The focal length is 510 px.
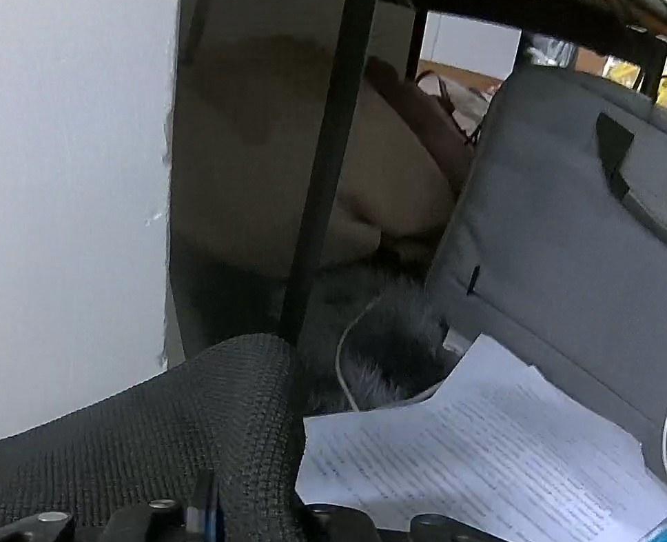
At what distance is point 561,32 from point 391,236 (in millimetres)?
307

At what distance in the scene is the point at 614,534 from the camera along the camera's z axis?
0.333 metres

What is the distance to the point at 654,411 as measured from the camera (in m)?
0.376

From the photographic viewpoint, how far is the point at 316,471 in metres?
0.335

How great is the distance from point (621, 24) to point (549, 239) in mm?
206

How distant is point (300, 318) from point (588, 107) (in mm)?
339

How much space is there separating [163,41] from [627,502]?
0.462m

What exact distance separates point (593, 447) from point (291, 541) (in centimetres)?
42.1

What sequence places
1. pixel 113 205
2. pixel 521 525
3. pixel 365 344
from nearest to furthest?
pixel 113 205 → pixel 521 525 → pixel 365 344

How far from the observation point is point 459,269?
51.4 centimetres

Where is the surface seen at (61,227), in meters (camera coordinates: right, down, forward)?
(-0.096, -0.019, 0.166)

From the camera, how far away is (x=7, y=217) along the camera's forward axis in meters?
0.154

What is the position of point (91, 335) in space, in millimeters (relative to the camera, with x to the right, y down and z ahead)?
(-101, 25, 198)

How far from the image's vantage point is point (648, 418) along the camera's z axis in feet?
1.246

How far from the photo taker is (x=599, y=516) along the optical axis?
34.4 cm

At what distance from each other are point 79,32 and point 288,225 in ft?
1.439

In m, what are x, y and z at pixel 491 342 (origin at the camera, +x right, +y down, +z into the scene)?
(0.157, 0.065, 0.488)

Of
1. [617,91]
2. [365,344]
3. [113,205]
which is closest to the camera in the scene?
[113,205]

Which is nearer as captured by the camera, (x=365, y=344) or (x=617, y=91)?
(x=617, y=91)

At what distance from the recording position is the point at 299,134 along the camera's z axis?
55.5cm

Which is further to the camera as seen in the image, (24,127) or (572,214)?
(572,214)

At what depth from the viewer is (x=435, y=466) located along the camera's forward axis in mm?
365
